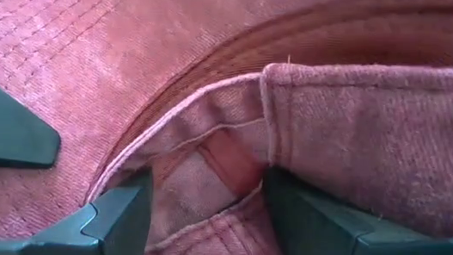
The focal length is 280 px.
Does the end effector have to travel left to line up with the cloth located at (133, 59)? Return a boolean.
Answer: True
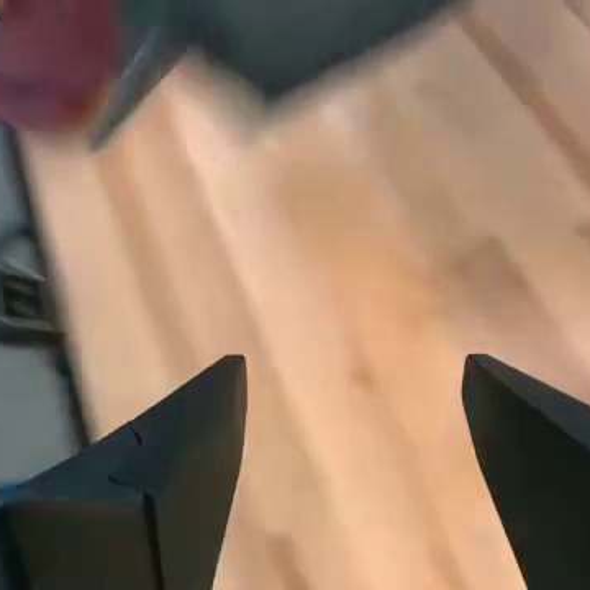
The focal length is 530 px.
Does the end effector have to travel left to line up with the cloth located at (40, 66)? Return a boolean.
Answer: True
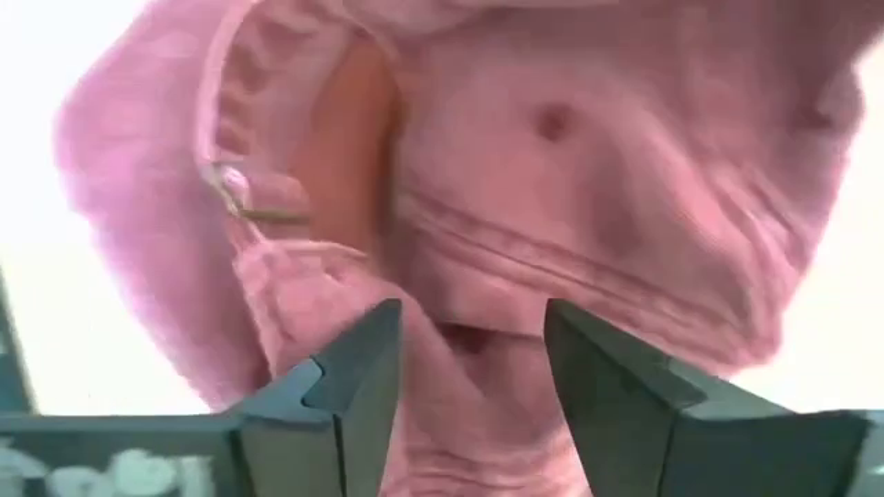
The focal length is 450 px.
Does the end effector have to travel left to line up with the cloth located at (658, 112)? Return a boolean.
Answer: False
